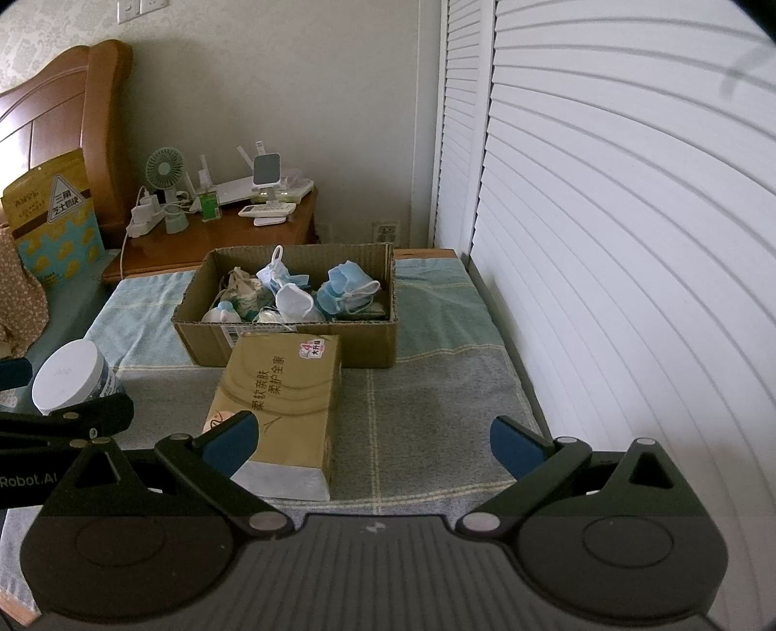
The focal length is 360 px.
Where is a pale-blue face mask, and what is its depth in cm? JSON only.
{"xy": [348, 290], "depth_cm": 35.8}
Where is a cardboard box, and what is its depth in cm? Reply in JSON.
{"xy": [281, 377], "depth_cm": 27.6}
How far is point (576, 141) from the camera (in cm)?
23.0
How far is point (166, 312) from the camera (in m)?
0.439
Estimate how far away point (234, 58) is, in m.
0.685
